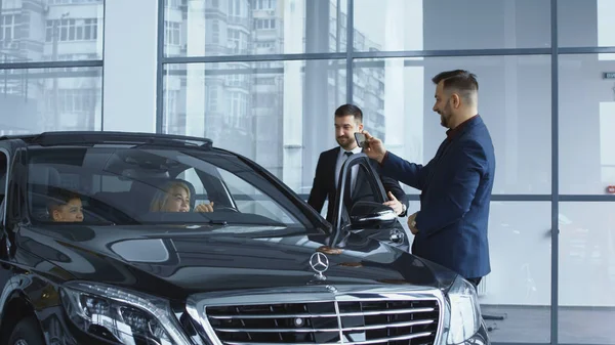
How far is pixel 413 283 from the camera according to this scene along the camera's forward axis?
3783 millimetres

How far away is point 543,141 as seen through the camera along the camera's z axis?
32.0 feet

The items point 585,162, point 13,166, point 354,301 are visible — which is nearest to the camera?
point 354,301

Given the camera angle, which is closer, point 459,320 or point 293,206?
point 459,320

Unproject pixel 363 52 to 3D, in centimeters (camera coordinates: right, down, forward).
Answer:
(59, -126, 1011)

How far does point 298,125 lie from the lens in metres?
10.3

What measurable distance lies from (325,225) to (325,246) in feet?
2.30

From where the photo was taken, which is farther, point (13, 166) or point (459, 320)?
point (13, 166)

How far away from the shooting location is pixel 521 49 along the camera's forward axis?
9852 millimetres

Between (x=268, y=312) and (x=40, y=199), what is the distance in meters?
1.65

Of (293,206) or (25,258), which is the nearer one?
(25,258)

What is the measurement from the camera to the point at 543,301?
961 cm

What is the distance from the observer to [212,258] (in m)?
3.78

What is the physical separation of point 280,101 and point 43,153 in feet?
18.4

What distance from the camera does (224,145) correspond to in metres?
10.5

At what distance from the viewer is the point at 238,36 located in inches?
415

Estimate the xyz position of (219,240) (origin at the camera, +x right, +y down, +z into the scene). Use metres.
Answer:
(-0.38, 0.29, 4.16)

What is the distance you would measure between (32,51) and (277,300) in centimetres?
853

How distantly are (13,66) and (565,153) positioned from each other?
20.5 feet

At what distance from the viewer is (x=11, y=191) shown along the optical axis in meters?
4.53

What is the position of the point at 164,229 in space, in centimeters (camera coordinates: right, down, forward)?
(-64, 26, 435)

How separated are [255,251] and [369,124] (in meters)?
6.25

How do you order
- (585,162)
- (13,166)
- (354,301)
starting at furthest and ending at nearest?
(585,162) → (13,166) → (354,301)
